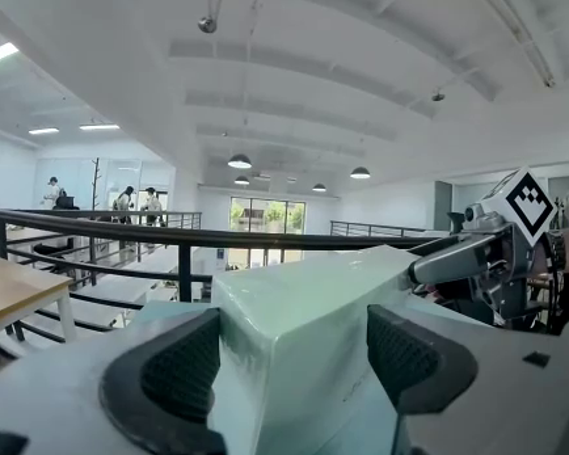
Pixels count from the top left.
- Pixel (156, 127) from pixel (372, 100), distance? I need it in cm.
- Approx. 447.2 cm.
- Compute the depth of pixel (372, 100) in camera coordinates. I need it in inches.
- Approx. 141.7 in.
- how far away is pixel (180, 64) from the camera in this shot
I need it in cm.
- Approx. 277.6 cm.
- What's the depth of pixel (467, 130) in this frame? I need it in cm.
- Approx. 310.8 cm.
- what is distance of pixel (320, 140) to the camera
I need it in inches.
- Approx. 221.5 in.
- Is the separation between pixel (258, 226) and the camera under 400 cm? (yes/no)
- No.
